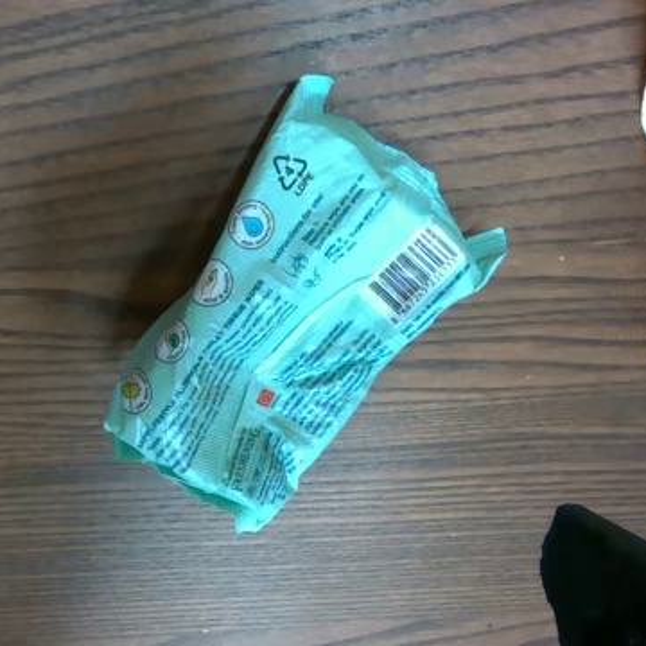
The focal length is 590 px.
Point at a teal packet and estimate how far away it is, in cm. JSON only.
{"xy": [347, 261], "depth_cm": 16.2}
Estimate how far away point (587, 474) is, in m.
0.224
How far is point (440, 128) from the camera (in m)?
0.173
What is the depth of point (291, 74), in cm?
16.6
